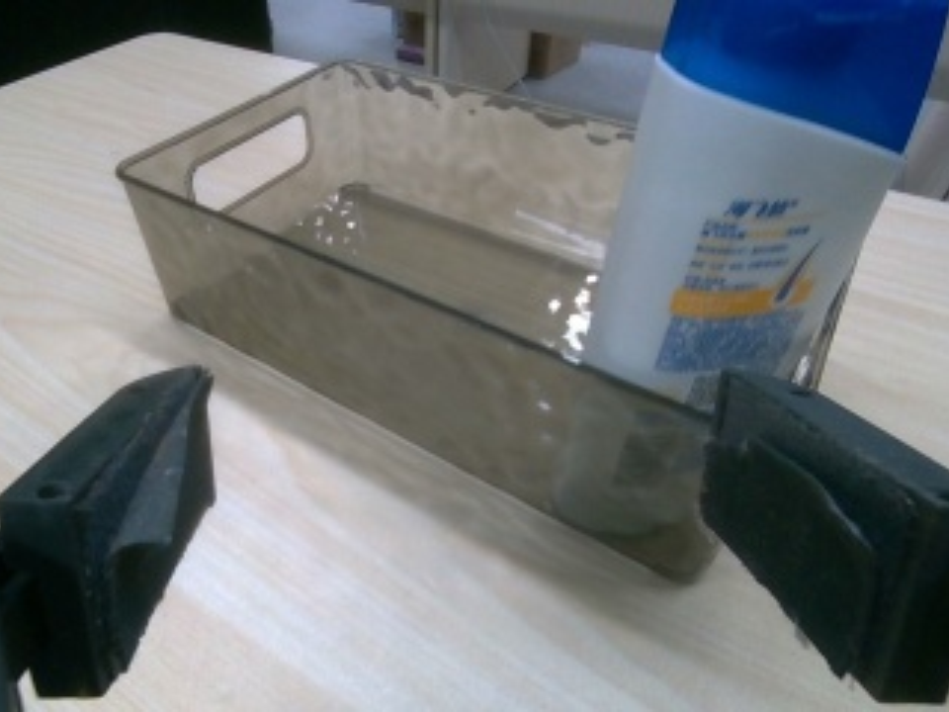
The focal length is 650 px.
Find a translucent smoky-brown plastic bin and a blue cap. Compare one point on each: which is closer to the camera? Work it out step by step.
Translucent smoky-brown plastic bin: at (363, 315), depth ≈ 21.9 cm
Blue cap: at (811, 63), depth ≈ 11.4 cm
Compare the depths: 11.4 < 21.9
Answer: blue cap
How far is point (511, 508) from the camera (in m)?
0.232
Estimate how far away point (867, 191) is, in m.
0.135
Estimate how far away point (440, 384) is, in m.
0.217
